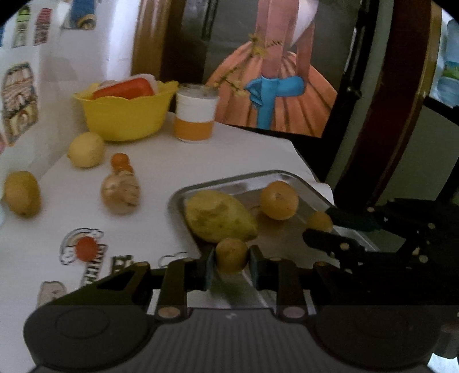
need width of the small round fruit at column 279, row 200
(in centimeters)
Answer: Close to 4.6 centimeters.
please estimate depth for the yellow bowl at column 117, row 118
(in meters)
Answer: It's roughly 0.297 meters from the lens.
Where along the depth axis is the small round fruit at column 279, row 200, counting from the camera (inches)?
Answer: About 9.5 inches.
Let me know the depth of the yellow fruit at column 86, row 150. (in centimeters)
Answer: 25.5 centimeters.
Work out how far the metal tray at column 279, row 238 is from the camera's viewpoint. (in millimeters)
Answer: Around 238 millimeters.
